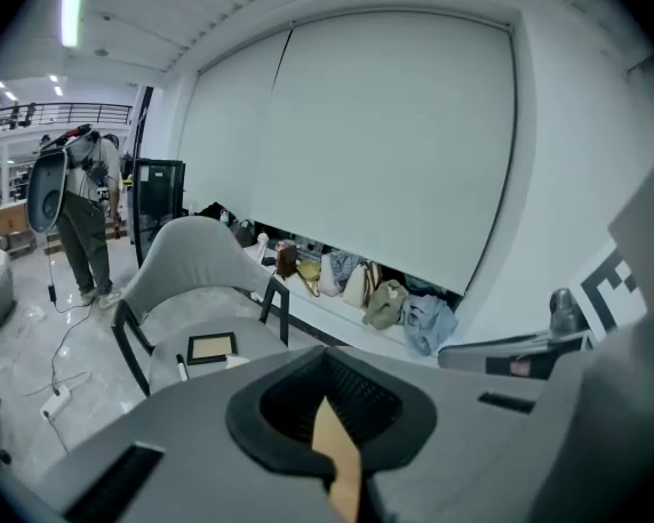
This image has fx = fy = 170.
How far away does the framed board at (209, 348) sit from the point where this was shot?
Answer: 44.7 centimetres
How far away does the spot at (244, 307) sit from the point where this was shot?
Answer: 130.3 centimetres
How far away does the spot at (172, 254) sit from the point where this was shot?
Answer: 48.0 centimetres
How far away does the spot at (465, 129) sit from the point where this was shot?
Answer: 67.9 centimetres
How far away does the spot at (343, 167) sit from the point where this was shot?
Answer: 101.8 centimetres
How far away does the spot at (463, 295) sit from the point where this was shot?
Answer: 89.7 centimetres
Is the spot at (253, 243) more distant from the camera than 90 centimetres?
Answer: Yes
